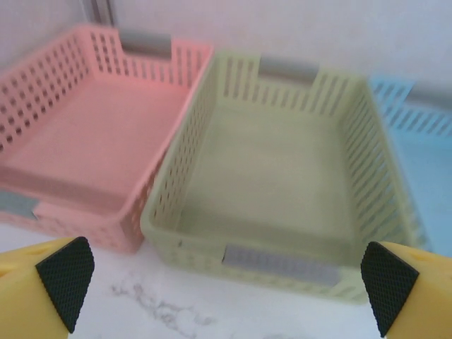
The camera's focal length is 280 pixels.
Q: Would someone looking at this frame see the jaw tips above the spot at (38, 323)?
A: Yes
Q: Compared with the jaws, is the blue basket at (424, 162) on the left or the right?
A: Right
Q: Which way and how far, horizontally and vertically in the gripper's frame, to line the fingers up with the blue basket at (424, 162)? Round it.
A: Right by 0.27 m; down by 0.11 m
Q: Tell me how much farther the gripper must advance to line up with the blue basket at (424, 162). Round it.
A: 0.27 m
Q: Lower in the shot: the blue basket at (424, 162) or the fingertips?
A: The fingertips
